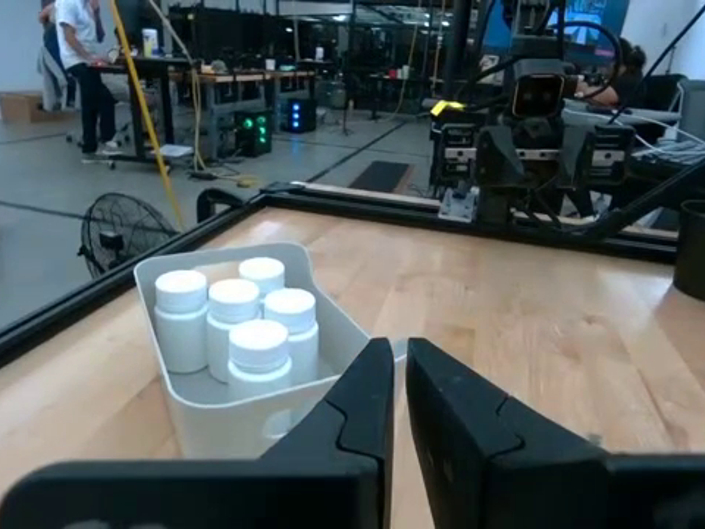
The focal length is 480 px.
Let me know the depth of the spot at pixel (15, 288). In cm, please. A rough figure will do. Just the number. 228
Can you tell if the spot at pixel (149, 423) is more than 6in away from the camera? yes
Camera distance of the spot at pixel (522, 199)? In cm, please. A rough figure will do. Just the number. 73
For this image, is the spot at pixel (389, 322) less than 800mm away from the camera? yes
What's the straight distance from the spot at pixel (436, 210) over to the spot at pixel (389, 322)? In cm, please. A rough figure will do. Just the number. 36
